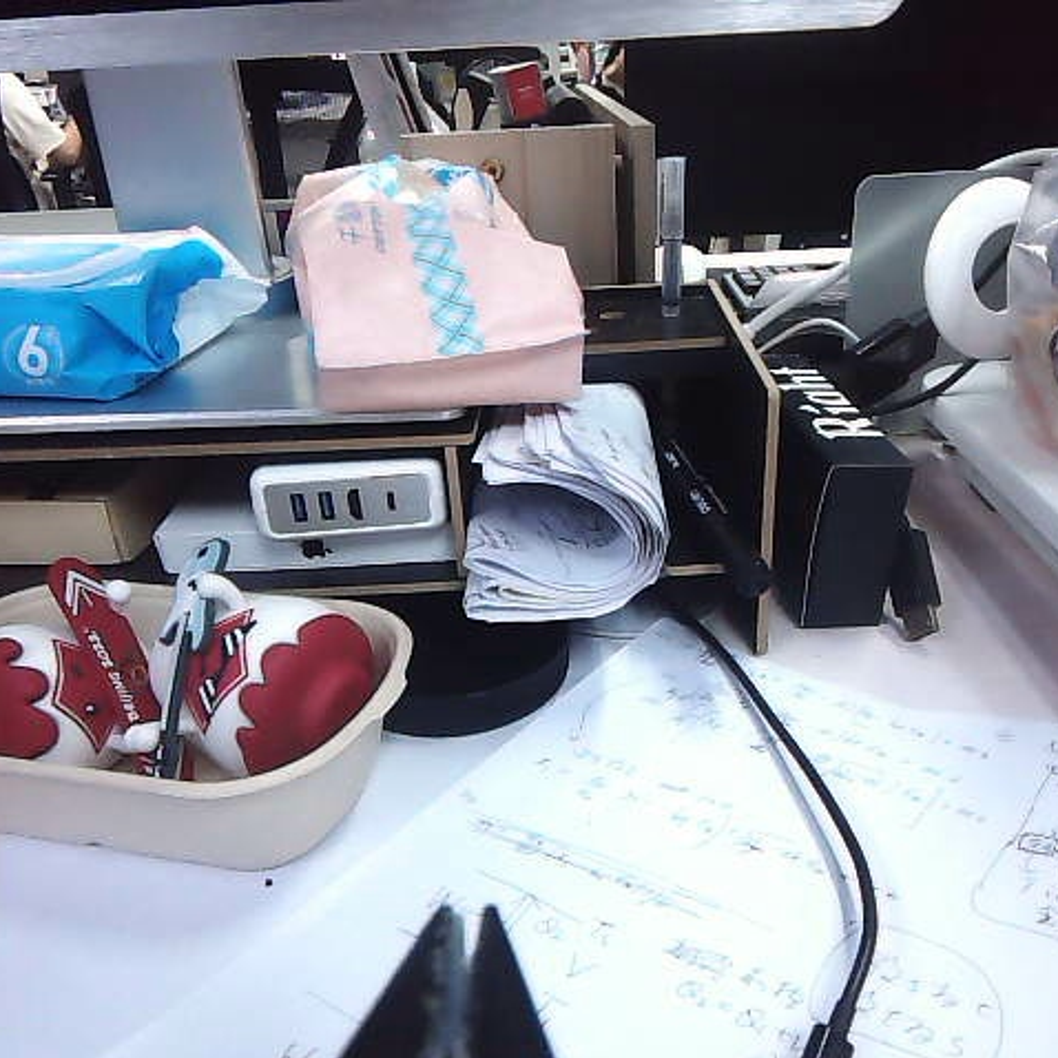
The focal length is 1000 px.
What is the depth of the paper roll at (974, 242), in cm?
52.4
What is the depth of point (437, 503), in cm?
41.1
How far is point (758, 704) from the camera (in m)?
0.40
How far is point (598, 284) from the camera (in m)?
0.60
